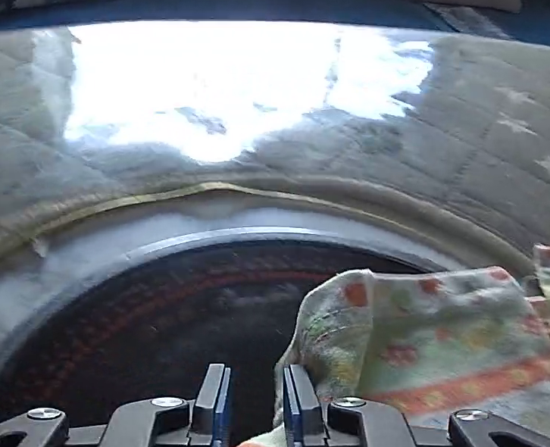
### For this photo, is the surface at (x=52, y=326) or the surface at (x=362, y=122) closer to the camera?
The nearer one is the surface at (x=52, y=326).

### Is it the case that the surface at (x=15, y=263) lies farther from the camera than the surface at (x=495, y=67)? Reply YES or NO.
NO

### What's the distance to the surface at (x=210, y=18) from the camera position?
Looks like 125.8 cm.

